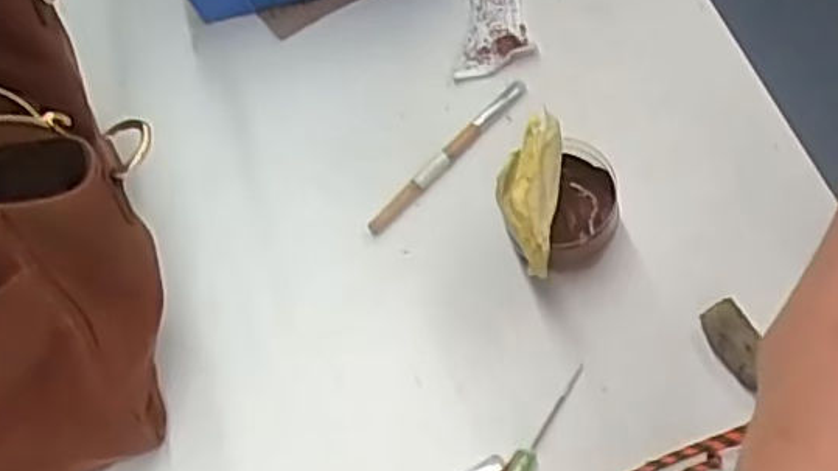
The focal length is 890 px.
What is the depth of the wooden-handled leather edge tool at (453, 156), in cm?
53.6
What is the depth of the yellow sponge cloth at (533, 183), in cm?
45.5
